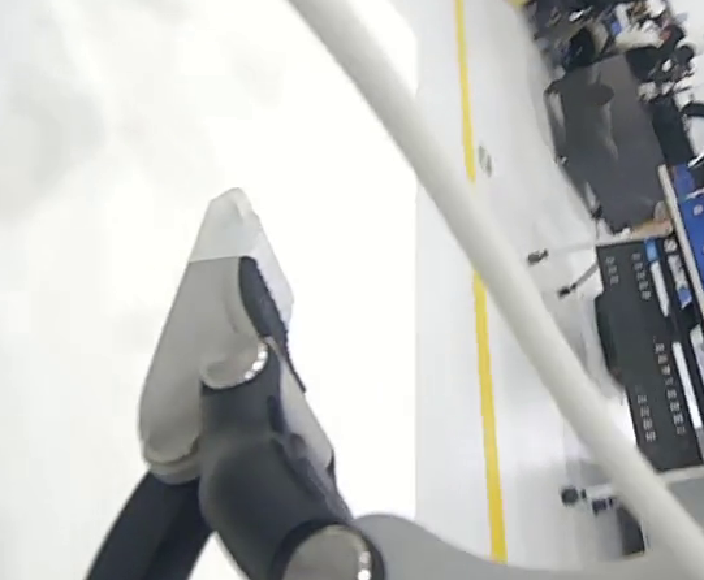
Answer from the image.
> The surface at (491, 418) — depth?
220 centimetres
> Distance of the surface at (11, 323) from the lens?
31 centimetres
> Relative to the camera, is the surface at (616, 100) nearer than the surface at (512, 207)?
no
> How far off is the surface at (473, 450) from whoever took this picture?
203 centimetres
